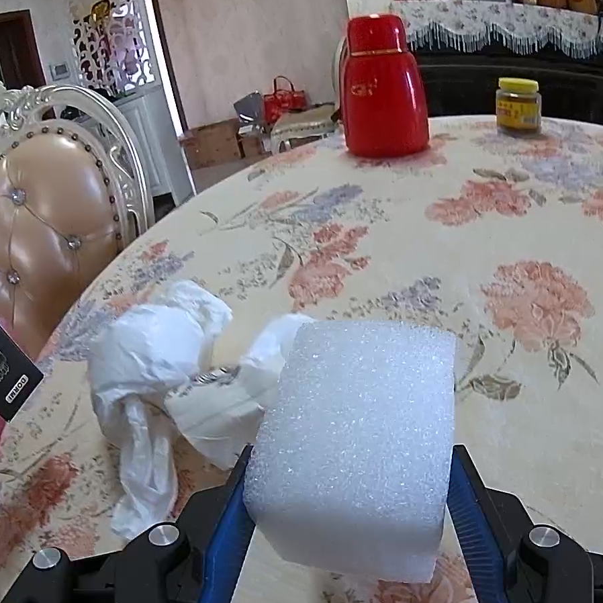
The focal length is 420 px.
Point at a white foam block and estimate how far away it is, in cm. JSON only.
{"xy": [346, 482], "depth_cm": 9.2}
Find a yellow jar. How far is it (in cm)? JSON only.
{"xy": [518, 103], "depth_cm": 60.3}
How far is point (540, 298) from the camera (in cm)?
29.5
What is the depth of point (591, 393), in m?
0.223
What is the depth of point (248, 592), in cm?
16.4
